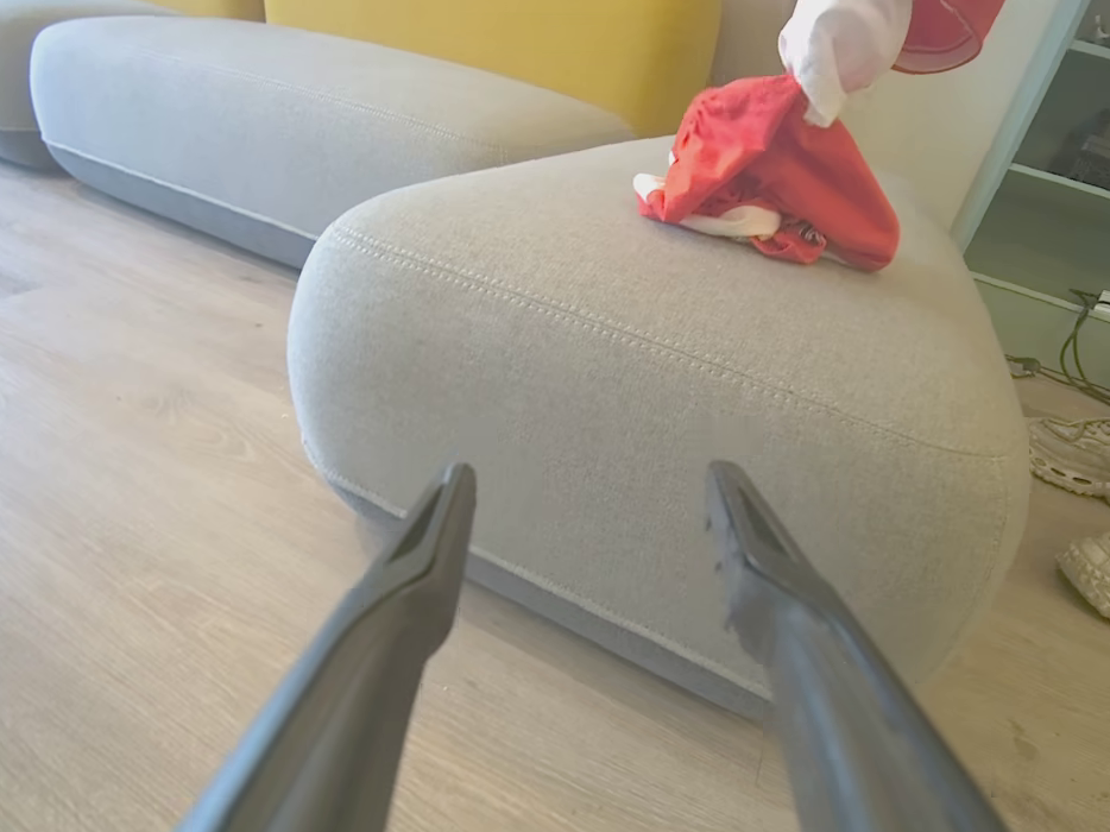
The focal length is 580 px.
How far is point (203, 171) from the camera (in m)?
1.010
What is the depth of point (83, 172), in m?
1.153
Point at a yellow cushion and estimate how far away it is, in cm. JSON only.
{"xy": [618, 54], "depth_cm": 115.6}
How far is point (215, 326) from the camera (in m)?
0.903
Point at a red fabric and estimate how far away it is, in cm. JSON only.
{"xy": [777, 163], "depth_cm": 41.3}
